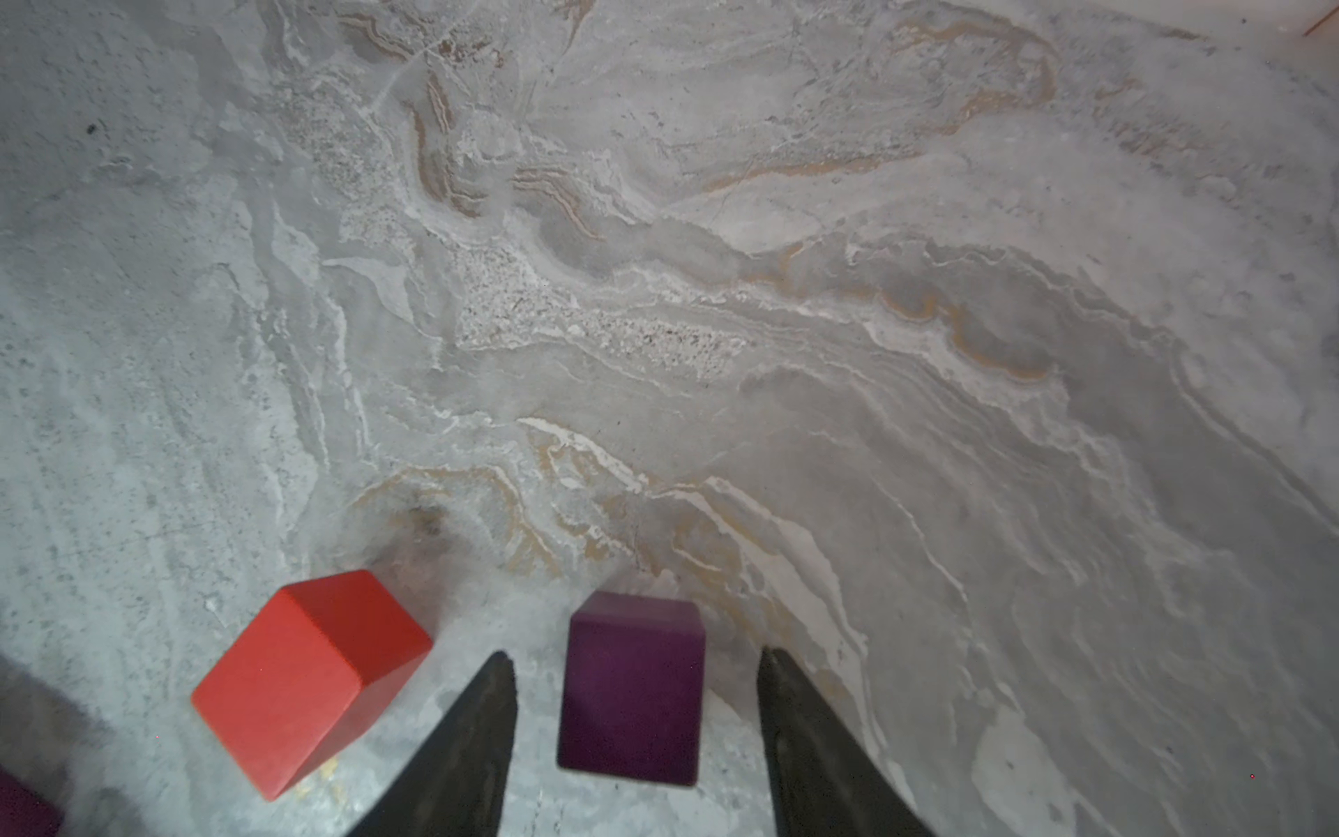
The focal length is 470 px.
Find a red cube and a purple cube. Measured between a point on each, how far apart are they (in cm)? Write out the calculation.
Red cube: at (332, 646), depth ≈ 9.9 cm
Purple cube: at (630, 730), depth ≈ 8.8 cm
Gap in the image plane ≈ 6.4 cm
Depth gap = 9.9 - 8.8 = 1.1 cm
Distance = sqrt(gap in the image plane^2 + depth gap^2) = sqrt(6.4^2 + 1.1^2) = 6.5 cm
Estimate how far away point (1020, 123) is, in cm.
14.1
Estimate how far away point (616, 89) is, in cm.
15.6
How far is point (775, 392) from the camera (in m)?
0.132
